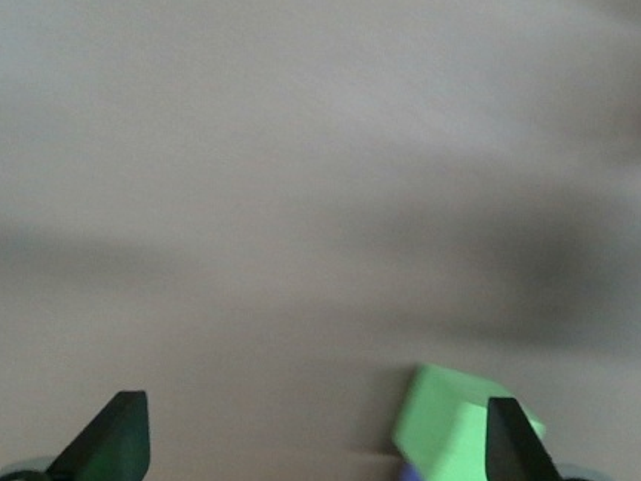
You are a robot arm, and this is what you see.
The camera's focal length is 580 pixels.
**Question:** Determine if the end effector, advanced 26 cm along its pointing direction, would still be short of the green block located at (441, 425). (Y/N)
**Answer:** N.

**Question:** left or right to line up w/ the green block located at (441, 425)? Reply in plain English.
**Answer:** For alignment with the green block located at (441, 425), the direction of travel is right.

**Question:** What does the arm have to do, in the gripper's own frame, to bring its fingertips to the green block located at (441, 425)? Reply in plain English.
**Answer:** The hand-frame displacement from the fingertips to the green block located at (441, 425) is 6.4 cm right, 9.1 cm down and 18.8 cm forward.

